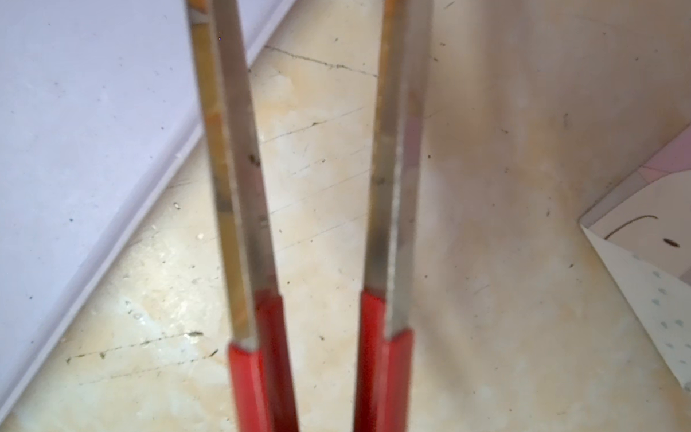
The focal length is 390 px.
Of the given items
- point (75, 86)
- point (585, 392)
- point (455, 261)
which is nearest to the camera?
point (75, 86)

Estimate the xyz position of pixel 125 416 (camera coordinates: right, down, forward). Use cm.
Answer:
(-9.2, 7.8, 15.7)

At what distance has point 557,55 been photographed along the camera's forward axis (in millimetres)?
145

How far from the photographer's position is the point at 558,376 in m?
0.190

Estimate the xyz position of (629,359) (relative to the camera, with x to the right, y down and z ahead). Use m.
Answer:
(0.135, 0.064, 0.194)

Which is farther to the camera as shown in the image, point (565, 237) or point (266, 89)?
point (565, 237)

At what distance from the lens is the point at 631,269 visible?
0.509ft

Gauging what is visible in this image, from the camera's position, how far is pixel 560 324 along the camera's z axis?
18.1 centimetres

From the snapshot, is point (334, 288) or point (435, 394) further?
point (435, 394)

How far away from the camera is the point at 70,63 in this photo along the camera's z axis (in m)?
0.113

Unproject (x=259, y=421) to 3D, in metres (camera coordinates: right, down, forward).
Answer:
(-0.012, 0.027, 0.055)

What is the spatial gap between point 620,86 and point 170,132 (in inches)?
6.57

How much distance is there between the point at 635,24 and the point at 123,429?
251 millimetres

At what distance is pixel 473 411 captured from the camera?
0.187 m

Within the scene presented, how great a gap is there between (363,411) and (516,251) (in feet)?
0.422

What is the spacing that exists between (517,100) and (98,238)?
0.522ft

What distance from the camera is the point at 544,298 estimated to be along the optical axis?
6.90 inches

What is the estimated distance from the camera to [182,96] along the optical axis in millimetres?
122

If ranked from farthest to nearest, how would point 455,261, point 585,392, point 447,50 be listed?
point 585,392 → point 455,261 → point 447,50

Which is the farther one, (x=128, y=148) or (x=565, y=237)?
(x=565, y=237)

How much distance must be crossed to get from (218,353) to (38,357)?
0.220 feet

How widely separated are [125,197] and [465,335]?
14.7 centimetres

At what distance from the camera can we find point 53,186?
12.2 cm
